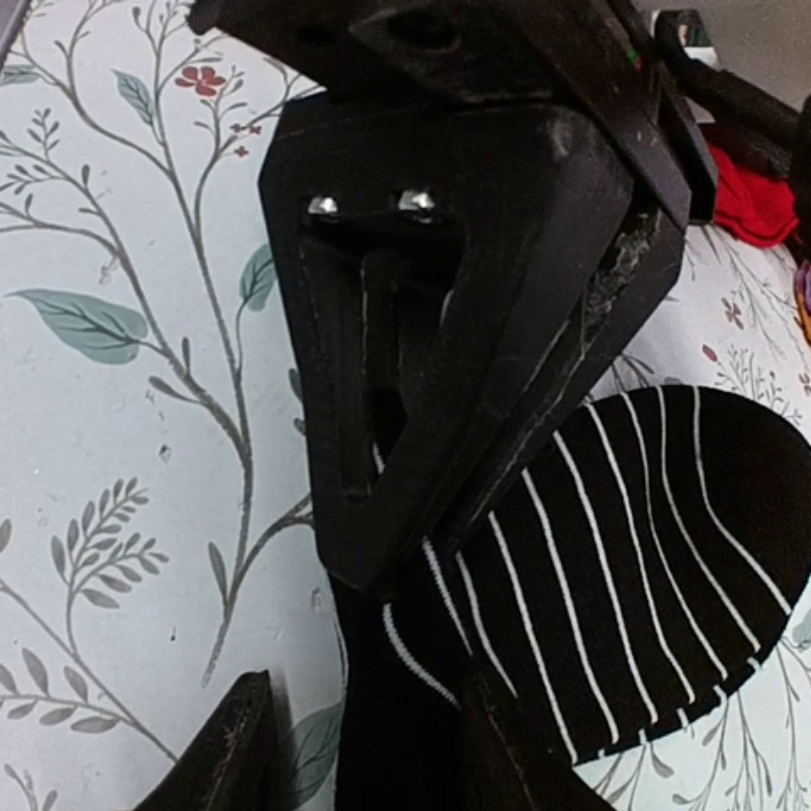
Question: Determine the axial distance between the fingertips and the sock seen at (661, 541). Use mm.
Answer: ~42 millimeters.

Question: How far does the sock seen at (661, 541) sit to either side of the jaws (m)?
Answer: 0.077 meters right.

